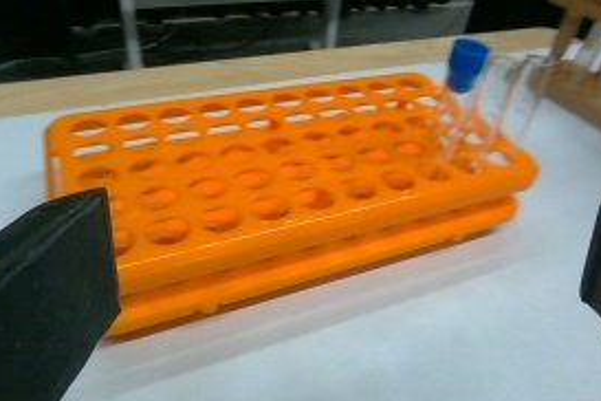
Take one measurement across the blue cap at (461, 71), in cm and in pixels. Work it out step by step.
True span: about 2.1 cm
Endpoints: (455, 88), (474, 41)
Span in pixels = sqrt((474 - 455)^2 + (88 - 41)^2) = 51 px
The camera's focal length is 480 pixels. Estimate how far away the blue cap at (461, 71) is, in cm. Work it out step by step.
Distance = focal length * true span / span in pixels = 480 * 2.1 / 51 = 19.8 cm
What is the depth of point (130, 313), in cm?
19.7
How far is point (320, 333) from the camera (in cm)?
22.2
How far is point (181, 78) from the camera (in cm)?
45.1
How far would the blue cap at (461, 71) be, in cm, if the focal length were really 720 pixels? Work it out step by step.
Distance = focal length * true span / span in pixels = 720 * 2.1 / 51 = 29.6 cm
